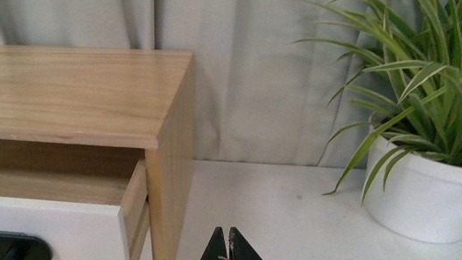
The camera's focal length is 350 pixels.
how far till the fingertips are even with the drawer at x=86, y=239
~9.8 cm
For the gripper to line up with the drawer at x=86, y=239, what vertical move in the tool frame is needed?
down: 9.5 cm
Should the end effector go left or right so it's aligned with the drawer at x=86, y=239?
left
